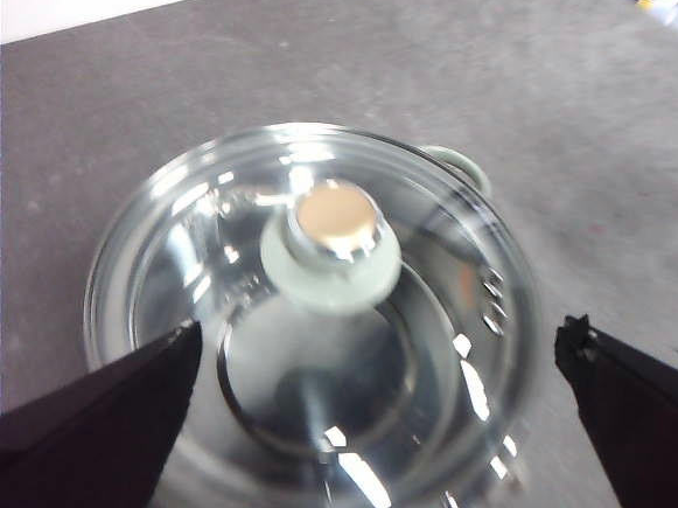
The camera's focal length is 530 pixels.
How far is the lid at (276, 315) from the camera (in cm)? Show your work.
True span ≈ 24.5 cm
Endpoints: (85, 314), (536, 317)
Apparent span = sqrt((536 - 85)^2 + (317 - 314)^2) = 451 px
Distance from the camera = focal length * true span / apparent span = 530 * 24.5 / 451 = 28.8 cm
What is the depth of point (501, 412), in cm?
27.5
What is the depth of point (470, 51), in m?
0.70
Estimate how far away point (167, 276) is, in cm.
31.5
